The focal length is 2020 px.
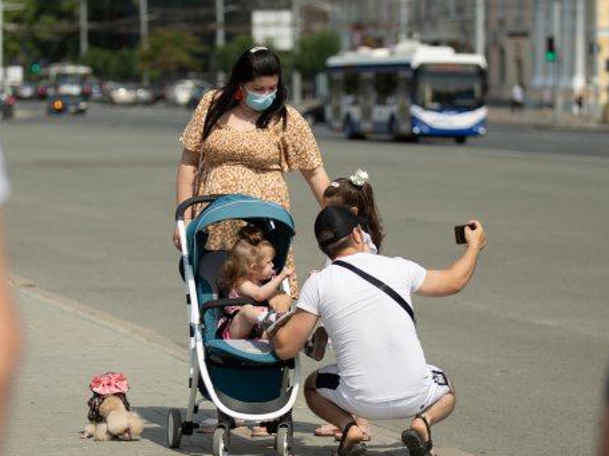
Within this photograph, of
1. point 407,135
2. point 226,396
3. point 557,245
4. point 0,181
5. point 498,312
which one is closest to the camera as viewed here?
point 0,181

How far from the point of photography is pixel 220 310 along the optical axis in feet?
26.8

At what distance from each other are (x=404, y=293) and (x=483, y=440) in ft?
4.84

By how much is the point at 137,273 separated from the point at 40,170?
21.2 metres

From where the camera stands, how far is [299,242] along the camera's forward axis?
2023 cm

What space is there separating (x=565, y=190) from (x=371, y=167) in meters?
9.21

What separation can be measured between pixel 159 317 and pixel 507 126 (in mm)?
65578

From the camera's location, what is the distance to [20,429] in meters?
8.52

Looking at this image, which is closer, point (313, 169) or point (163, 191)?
point (313, 169)

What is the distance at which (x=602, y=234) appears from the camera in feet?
69.2

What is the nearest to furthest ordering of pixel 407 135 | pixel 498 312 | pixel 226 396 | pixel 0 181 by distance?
pixel 0 181 < pixel 226 396 < pixel 498 312 < pixel 407 135

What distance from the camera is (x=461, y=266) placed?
7.59 meters

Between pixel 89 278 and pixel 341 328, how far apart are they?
934cm

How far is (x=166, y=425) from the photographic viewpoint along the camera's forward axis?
28.7 feet

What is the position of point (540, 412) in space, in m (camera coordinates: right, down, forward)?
(1.13, 0.88, 9.67)

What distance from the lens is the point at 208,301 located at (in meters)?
7.97

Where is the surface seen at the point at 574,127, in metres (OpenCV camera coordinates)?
(9.63, -3.58, 72.10)

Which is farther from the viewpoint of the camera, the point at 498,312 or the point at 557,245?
the point at 557,245

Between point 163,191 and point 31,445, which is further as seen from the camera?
point 163,191

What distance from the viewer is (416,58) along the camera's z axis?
58314mm

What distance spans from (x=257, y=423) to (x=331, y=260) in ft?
3.41

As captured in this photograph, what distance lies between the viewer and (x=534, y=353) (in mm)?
11874

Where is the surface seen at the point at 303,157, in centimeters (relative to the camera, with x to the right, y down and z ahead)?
(-1, -31, 888)
